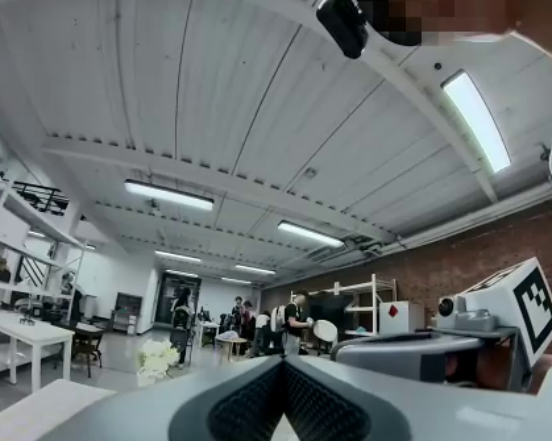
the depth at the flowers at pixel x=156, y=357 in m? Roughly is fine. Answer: 0.4 m
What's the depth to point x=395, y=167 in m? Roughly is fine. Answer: 2.2 m
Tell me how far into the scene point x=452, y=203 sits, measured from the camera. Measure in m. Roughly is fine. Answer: 2.4 m
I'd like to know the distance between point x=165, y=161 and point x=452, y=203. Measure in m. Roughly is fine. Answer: 4.0 m
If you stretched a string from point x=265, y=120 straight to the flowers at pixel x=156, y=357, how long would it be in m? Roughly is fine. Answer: 2.0 m
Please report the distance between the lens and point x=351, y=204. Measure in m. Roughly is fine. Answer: 3.0 m
